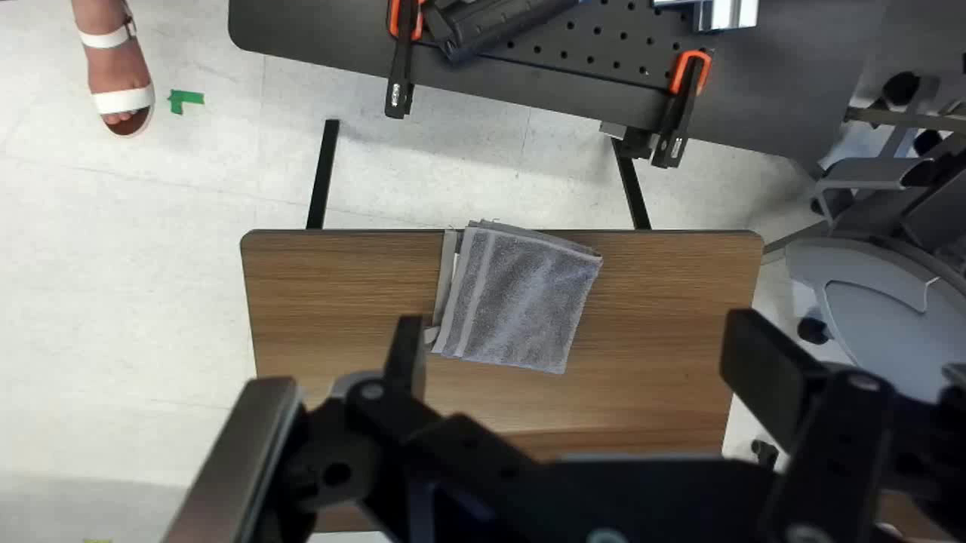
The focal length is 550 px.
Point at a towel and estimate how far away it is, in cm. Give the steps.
Pixel: (524, 299)
Endpoints: (438, 283), (581, 313)
Size in pixels = sqrt((581 - 438)^2 + (313 - 283)^2) = 146 px
Physical size ≈ 17.4 cm
Distance from the camera = focal length * physical size / size in pixels = 550 * 17.4 / 146 = 65.5 cm
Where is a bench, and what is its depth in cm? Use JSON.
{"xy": [648, 340], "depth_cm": 69.7}
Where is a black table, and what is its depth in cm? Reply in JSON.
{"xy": [317, 30], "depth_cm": 56.2}
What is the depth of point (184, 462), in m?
1.644
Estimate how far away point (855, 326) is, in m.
0.910
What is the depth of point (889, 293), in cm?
81.5
